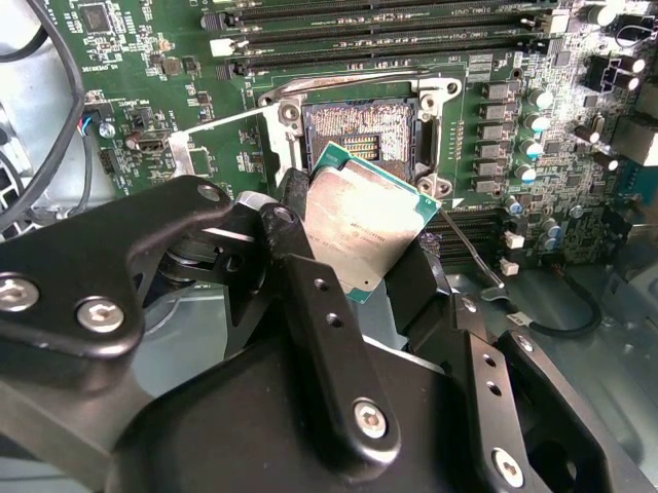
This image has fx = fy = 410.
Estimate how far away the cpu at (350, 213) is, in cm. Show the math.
Physical span: about 4.2 cm
Edges: (310, 181), (400, 254)
Apparent span = sqrt((400 - 310)^2 + (254 - 181)^2) = 116 px
Distance from the camera = focal length * physical span / apparent span = 410 * 4.2 / 116 = 14.8 cm
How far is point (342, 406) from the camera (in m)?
0.063
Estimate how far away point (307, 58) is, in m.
0.195
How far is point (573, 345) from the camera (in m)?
0.215
